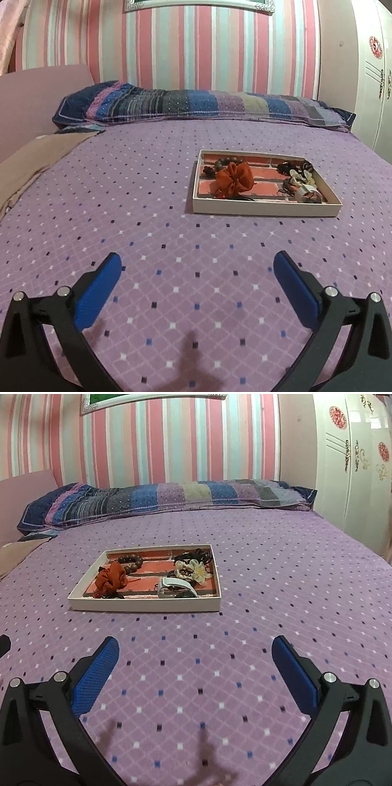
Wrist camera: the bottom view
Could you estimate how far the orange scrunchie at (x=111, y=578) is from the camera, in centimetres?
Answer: 37.3 centimeters
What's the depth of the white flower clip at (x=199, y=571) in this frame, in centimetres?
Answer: 43.4 centimeters
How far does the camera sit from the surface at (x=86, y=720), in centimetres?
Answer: 17.5 centimeters
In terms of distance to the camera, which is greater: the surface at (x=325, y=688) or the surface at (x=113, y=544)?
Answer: the surface at (x=113, y=544)
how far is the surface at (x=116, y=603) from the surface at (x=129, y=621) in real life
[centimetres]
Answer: 4.5 centimeters
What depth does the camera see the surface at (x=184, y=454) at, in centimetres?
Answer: 135.2 centimeters
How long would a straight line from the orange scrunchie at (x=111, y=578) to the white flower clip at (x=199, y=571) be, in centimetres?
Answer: 19.9 centimeters
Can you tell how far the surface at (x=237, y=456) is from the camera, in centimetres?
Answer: 138.7 centimeters
